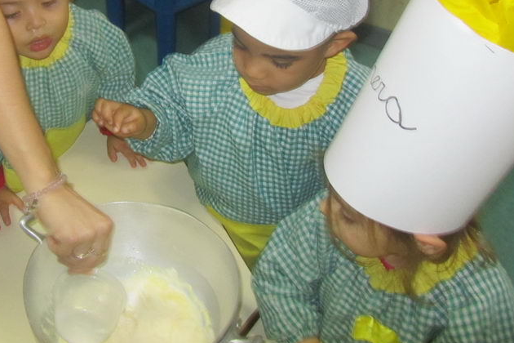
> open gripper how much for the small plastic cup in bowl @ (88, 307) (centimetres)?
about 10.2 cm
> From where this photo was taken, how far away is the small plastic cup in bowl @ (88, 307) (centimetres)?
about 118.8 cm
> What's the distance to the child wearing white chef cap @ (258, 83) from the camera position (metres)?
about 1.350 m
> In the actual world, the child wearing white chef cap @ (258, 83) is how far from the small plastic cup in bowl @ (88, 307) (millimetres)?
about 402 mm
